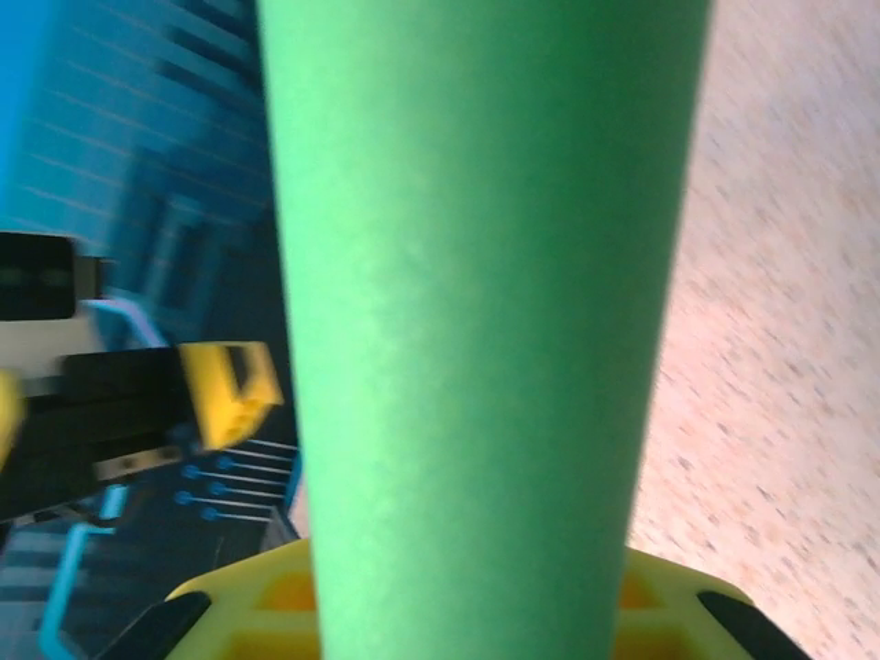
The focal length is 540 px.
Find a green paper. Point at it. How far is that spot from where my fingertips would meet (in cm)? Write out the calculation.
Where the fingertips would meet: at (450, 535), depth ≈ 9.3 cm
Green paper: at (481, 154), depth ≈ 3.8 cm
Ahead = object depth - fingertip depth = 3.8 - 9.3 = -5.5 cm
Right of the fingertips ≈ 0.1 cm
Down from the fingertips ≈ -4.7 cm
Straight-line distance = sqrt(ahead^2 + right^2 + down^2) = sqrt((-5.5)^2 + 0.1^2 + (-4.7)^2) = 7.2 cm
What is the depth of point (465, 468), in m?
0.043
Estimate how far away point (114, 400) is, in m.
0.263
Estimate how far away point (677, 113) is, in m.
0.041
